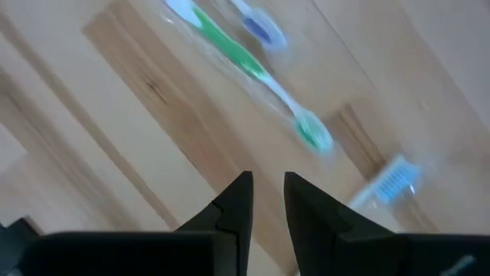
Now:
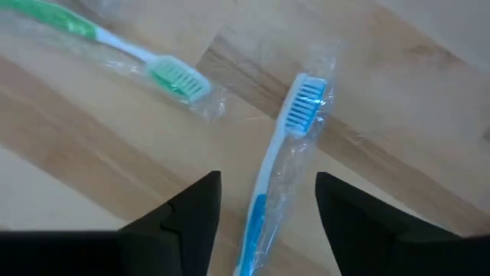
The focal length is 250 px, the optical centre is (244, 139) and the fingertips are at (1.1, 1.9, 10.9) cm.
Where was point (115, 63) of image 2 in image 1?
[270, 105]
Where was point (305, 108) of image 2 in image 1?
[395, 184]
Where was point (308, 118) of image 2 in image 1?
[394, 192]
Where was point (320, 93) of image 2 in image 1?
[410, 177]
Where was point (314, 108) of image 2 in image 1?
[402, 187]
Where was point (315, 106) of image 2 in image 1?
[403, 186]
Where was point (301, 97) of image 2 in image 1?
[395, 175]
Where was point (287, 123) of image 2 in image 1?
[378, 189]
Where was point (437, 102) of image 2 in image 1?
out of view
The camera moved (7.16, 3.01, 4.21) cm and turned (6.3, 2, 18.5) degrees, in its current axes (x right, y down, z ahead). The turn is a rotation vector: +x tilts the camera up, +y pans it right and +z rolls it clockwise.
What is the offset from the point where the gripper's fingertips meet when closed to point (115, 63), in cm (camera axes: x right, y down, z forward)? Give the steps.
Match in image 1: (270, 105)
Lens distortion: small
Without the rotation = (270, 105) rotated by (-6.3, -2, -18.5) degrees = (254, 127)
Parallax in x = 254 - 115 = 139 px
Pixels from centre = 254 - 244 = 10 px
Depth = (focal length · move right - pixels from centre · move ahead) / parallax = (250 · 7.16 - 10 · 4.21) / 139 = (1790 - 42.1) / 139 = 1747.9 / 139 = 12.6 cm
Right of the camera = (x - centre x) · depth / focal length = (115 - 244) · 12.6 / 250 = -6.5 cm
Down from the camera = (y - centre y) · depth / focal length = (63 - 139) · 12.6 / 250 = -3.8 cm
From the fingertips = (right, down, depth) - fingertips = (-6.5, -3.8, 12.6) - (1.1, 1.9, 10.9) = (-7.6, -5.7, 1.7) cm
Would closing now pinch that exact spot? no
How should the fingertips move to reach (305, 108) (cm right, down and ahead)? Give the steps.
Match in image 1: (395, 184)
Lens distortion: small
Without the rotation = (395, 184) rotated by (-6.3, -2, -18.5) degrees = (396, 162)
Parallax in x = 396 - 305 = 91 px
Pixels from centre = 396 - 244 = 152 px
Depth = (focal length · move right - pixels from centre · move ahead) / parallax = (250 · 7.16 - 152 · 4.21) / 91 = (1790 - 639.92) / 91 = 1150.08 / 91 = 12.6 cm
Right of the camera = (x - centre x) · depth / focal length = (305 - 244) · 12.6 / 250 = 3.1 cm
Down from the camera = (y - centre y) · depth / focal length = (108 - 139) · 12.6 / 250 = -1.6 cm
From the fingertips = (right, down, depth) - fingertips = (3.1, -1.6, 12.6) - (1.1, 1.9, 10.9) = (2.0, -3.5, 1.7) cm
Would closing now pinch that exact spot? no
